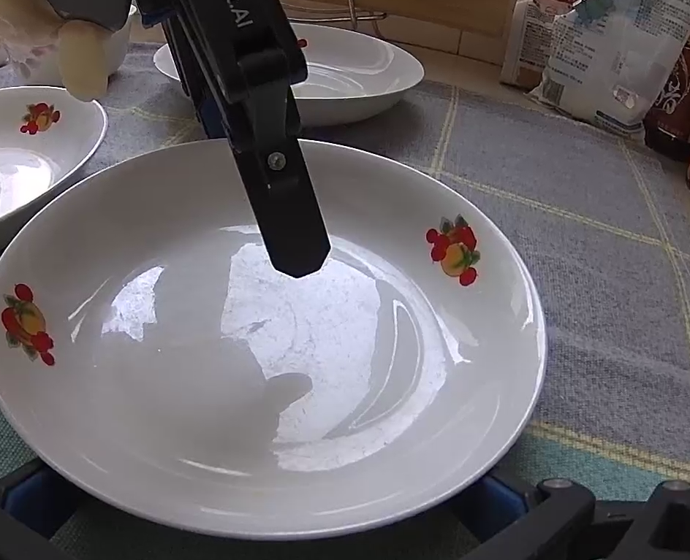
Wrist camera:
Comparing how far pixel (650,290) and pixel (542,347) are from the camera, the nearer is pixel (542,347).
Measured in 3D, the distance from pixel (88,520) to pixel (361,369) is 83 mm.
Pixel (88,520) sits 111 mm from the camera.
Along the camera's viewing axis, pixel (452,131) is 318 mm out.
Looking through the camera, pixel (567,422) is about 156 mm away.
